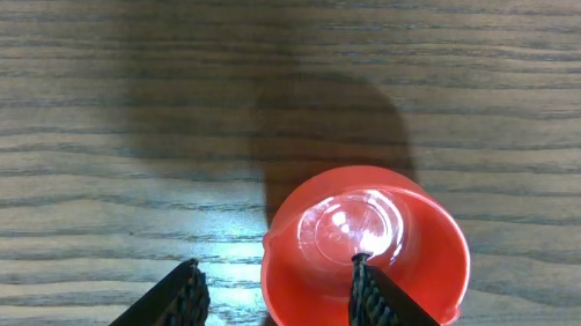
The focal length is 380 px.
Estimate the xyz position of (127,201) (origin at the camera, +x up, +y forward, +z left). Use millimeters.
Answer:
(-14, 139, 61)

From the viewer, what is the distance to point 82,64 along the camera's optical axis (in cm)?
12.7

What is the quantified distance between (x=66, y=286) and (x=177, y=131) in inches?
3.01

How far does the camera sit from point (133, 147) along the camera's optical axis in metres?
0.135

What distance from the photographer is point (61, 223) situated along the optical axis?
139 mm

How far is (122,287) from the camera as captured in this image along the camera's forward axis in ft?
0.481

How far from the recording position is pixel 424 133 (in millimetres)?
142

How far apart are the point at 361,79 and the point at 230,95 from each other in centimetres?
4.7

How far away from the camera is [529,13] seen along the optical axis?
0.135 m

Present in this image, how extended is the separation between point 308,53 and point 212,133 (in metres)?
0.045

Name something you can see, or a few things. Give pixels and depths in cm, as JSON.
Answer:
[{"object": "red scoop", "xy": [424, 275], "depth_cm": 13.3}]

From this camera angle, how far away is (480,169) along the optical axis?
5.79 inches

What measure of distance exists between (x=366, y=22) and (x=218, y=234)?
9.5 cm

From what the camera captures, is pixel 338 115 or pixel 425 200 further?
pixel 338 115

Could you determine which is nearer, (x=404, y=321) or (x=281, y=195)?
(x=404, y=321)

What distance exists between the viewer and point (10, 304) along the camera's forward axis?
145 mm

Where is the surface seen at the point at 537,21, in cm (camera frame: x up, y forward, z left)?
(5.1, 13.6, -8.9)

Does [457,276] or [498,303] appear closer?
[457,276]
